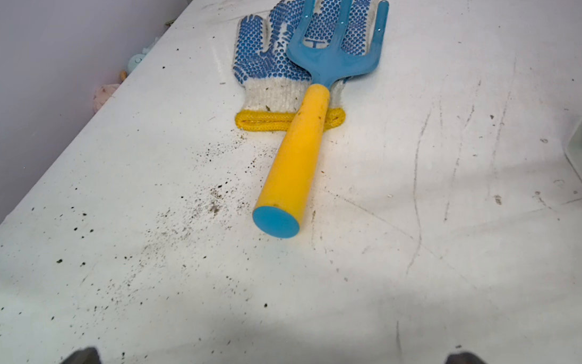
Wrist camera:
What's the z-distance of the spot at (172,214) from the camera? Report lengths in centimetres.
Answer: The spot at (172,214) has a depth from the camera of 21.6cm.
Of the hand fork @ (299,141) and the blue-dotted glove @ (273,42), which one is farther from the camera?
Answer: Depth comparison of the blue-dotted glove @ (273,42) and the hand fork @ (299,141): the farther is the blue-dotted glove.
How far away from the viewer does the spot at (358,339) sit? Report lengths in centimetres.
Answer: In camera coordinates, the spot at (358,339) has a depth of 16.0cm.
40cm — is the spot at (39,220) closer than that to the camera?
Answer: Yes
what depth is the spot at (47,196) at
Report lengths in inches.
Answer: The depth of the spot at (47,196) is 9.5in.
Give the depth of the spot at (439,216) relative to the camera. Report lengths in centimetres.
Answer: In this image, the depth of the spot at (439,216) is roughly 19.2cm.
